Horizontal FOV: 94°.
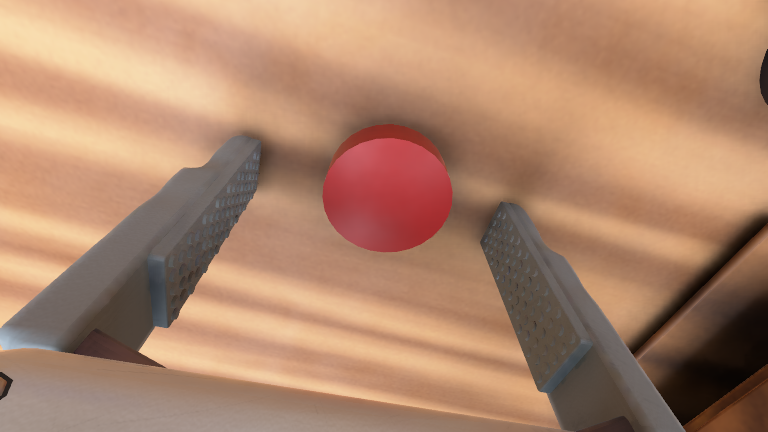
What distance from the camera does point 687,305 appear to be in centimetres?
16.6

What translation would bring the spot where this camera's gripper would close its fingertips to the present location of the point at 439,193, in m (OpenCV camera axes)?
(0.020, 0.002, -0.028)

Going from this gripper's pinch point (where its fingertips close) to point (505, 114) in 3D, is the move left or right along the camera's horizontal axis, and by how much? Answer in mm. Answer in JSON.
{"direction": "right", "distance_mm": 45}

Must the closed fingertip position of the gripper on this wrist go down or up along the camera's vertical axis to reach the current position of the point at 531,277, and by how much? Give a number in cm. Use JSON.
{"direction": "down", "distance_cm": 2.8}

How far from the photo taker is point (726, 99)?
0.12m

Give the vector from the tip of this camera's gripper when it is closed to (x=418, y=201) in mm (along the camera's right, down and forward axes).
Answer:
(13, 4, -28)

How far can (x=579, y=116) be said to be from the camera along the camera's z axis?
0.13 meters

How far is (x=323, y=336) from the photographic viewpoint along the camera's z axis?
0.19 m

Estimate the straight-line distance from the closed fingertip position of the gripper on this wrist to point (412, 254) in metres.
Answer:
0.03

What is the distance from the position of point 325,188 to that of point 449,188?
4.1 cm

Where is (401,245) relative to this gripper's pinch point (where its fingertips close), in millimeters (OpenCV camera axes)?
(8, 20, -16)

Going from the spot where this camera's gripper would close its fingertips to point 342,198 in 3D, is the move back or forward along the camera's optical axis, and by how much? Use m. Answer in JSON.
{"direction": "back", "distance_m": 0.027}

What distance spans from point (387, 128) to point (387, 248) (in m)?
0.04

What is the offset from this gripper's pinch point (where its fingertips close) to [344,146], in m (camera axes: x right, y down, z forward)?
(-0.011, -0.014, -0.027)

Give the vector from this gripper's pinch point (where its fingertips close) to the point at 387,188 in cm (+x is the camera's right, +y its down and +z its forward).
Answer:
(0.3, 0.0, -3.1)

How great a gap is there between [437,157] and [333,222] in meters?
0.04

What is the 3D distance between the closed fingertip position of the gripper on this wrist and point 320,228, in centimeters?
3.0

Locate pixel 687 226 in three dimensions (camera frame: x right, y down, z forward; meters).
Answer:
(0.129, 0.004, 0.153)

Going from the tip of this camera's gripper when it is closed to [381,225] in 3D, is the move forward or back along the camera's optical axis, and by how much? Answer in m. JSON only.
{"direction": "back", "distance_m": 0.024}

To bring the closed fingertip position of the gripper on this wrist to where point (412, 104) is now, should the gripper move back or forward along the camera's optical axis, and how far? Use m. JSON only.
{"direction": "back", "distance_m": 0.020}
